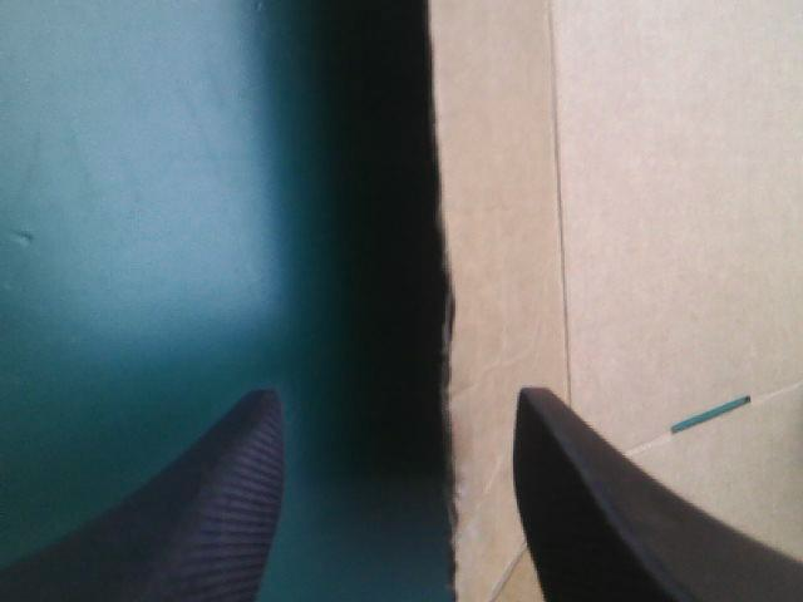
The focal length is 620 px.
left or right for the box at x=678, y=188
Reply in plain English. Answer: From what I can see, right.
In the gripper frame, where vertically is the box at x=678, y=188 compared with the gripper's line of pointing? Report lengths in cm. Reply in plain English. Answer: You need 1.4 centimeters up.
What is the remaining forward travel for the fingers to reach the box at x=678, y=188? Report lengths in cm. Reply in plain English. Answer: 14.4 centimeters.
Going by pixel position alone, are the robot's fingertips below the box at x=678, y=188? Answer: Yes.
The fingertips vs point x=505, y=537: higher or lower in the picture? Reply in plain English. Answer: The fingertips are higher in the picture.
